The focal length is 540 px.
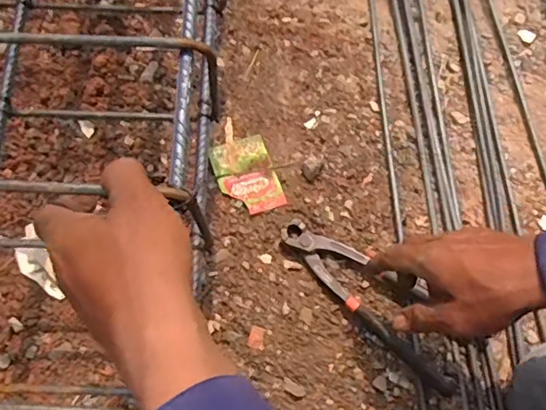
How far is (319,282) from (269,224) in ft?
0.27

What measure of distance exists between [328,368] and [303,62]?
0.36 m

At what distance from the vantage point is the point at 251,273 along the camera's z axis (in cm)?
56.4

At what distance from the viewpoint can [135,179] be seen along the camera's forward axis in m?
0.29

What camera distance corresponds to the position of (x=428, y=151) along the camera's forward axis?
61.2cm

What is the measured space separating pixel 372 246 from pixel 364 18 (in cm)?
30.3

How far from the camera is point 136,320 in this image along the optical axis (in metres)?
0.24

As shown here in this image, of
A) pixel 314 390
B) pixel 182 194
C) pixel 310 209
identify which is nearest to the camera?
pixel 182 194

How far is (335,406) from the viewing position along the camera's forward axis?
51.7 cm

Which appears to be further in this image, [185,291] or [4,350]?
[4,350]

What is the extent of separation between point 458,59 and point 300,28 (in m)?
0.20

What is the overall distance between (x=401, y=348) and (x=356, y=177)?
0.19 m

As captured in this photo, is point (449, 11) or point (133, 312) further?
point (449, 11)

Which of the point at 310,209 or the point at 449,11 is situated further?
the point at 449,11

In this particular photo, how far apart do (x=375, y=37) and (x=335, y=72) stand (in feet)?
0.23

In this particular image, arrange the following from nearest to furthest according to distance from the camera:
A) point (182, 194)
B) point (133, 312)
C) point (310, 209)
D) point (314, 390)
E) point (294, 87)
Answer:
point (133, 312) < point (182, 194) < point (314, 390) < point (310, 209) < point (294, 87)

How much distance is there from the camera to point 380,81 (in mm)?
653

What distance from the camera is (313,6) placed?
2.294 feet

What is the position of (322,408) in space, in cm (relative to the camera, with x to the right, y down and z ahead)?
(4.7, 19.5, 51.6)

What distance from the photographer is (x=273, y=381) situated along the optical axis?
0.53 meters

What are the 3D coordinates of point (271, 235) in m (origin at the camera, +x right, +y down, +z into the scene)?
(-0.002, 0.033, 0.579)

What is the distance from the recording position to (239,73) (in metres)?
0.66

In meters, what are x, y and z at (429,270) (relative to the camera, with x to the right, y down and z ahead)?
(0.118, 0.049, 0.407)
